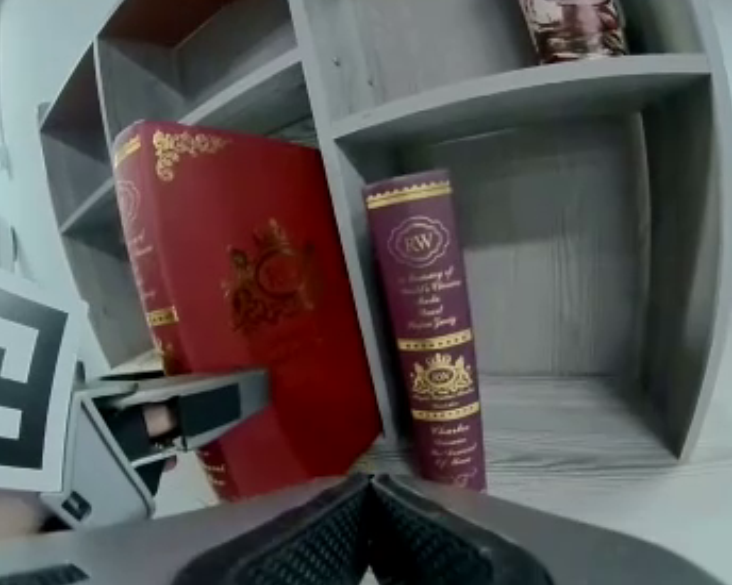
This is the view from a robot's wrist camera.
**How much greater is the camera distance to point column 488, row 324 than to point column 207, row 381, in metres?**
0.197 metres.

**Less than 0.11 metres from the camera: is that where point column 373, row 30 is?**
Nope.

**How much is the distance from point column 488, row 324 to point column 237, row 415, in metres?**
0.276 metres.

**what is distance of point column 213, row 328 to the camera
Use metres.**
0.170 metres.

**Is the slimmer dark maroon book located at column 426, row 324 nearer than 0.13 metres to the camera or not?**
Nope.

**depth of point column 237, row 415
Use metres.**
0.158 metres.

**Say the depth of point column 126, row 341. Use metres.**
0.577 metres.

